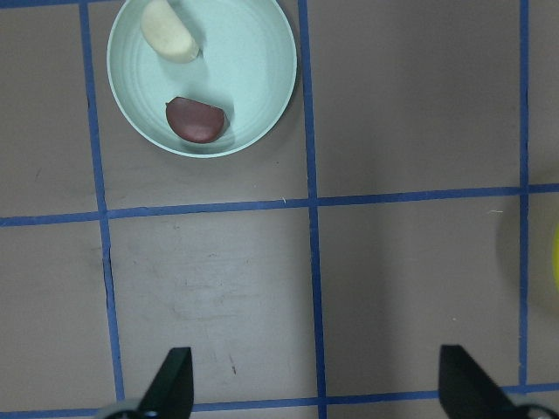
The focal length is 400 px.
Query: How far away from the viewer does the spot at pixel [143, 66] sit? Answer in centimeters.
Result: 44.8 centimetres
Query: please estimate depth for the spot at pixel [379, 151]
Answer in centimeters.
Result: 46.1 centimetres
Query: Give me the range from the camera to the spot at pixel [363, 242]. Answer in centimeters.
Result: 47.0 centimetres
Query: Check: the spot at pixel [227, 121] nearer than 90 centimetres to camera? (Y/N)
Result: Y
